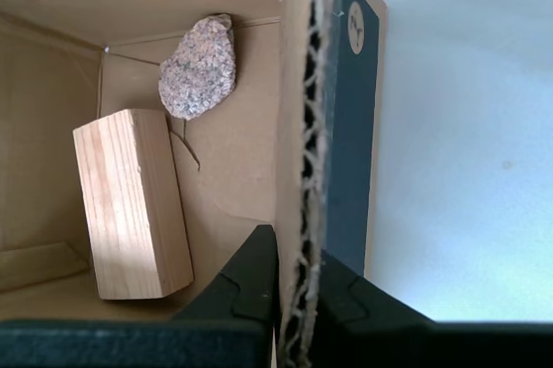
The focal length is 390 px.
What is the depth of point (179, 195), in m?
0.262
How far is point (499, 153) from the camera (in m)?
0.178
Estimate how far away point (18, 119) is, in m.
0.260
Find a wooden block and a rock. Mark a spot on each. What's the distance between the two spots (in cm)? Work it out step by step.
Wooden block: pixel (140, 251), depth ≈ 24.2 cm
Rock: pixel (198, 76), depth ≈ 23.7 cm
Gap in the image plane ≈ 11.5 cm
Depth gap = 24.2 - 23.7 = 0.5 cm
Distance = √(gap in the image plane² + depth gap²) = √(11.5² + 0.5²) = 11.5 cm
